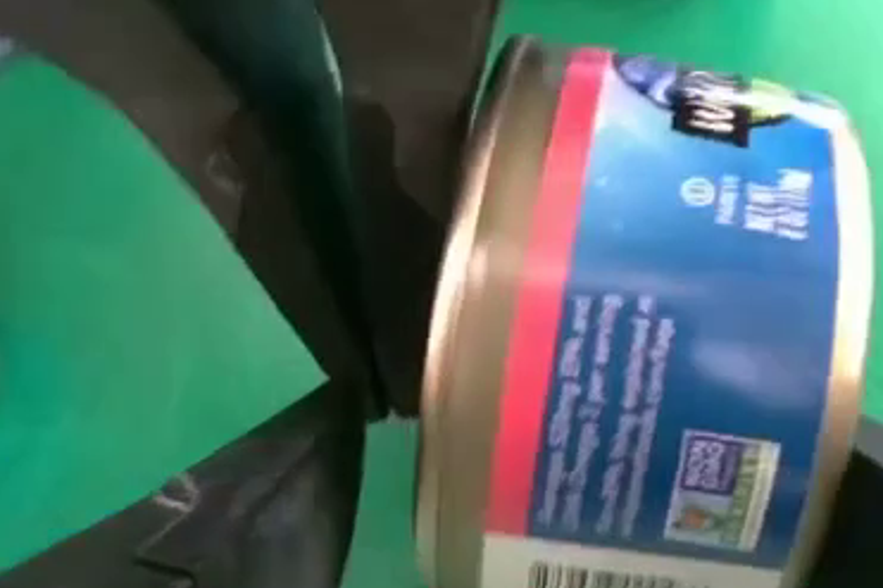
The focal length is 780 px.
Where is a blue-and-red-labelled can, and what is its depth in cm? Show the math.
Location: (650, 317)
Edges: (433, 312), (861, 380)
Span in the image = sqrt((861 - 433)**2 + (380 - 312)**2) = 433 px
Real span ~ 4.4 cm
Depth = focal length * real span / span in the image = 780 * 4.4 / 433 = 7.9 cm
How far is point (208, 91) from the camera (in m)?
0.090
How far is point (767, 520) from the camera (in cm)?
8.0
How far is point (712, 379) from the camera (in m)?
0.077
